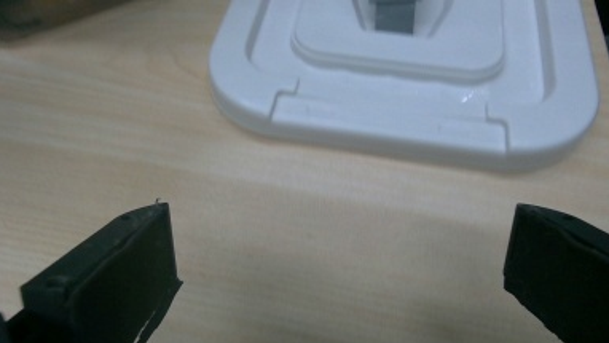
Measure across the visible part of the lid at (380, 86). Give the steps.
Real size ≈ 15.8 cm
Edges: (212, 86), (597, 86)
Size in the image = 597 - 212 = 385 px
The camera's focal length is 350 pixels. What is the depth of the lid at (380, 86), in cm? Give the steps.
Depth = focal length · real size / size in the image = 350 · 15.8 / 385 = 14.4 cm
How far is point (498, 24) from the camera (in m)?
0.16
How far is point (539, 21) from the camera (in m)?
0.17
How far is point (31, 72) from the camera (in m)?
0.17
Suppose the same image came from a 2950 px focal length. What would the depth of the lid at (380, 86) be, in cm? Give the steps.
Depth = focal length · real size / size in the image = 2950 · 15.8 / 385 = 121.1 cm
